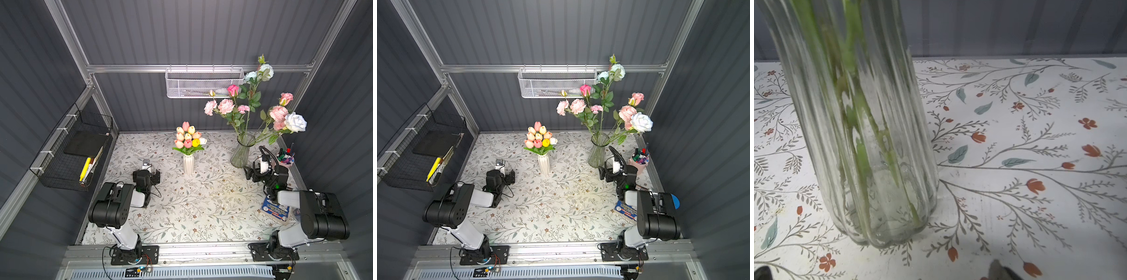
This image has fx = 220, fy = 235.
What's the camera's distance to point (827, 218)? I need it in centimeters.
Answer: 19.1
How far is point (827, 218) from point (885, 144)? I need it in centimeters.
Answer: 13.0
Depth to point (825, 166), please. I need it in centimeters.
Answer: 11.8
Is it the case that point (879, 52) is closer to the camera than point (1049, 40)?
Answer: Yes.
